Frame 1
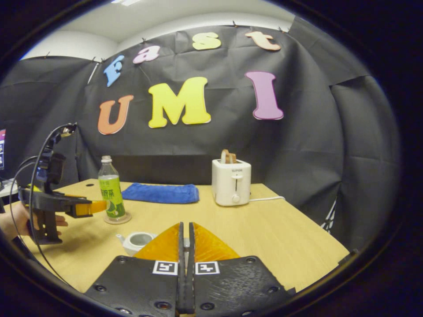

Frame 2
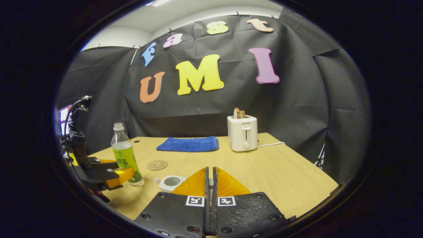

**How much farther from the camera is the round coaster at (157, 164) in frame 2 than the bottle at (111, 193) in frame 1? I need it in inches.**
2.6

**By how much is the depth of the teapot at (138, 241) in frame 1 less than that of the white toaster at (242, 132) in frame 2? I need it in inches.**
10.4

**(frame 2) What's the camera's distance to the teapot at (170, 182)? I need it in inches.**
7.5

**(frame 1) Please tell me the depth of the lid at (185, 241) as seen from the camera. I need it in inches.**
4.0

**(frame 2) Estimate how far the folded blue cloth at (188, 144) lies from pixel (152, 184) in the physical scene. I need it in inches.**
14.0

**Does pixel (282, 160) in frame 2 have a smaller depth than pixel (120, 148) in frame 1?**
yes

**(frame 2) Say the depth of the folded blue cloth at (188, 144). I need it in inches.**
22.7

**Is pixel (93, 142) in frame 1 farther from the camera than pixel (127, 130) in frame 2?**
no

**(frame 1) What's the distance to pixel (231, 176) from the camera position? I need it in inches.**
18.4

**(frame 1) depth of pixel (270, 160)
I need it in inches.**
26.9

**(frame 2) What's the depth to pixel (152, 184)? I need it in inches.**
9.2

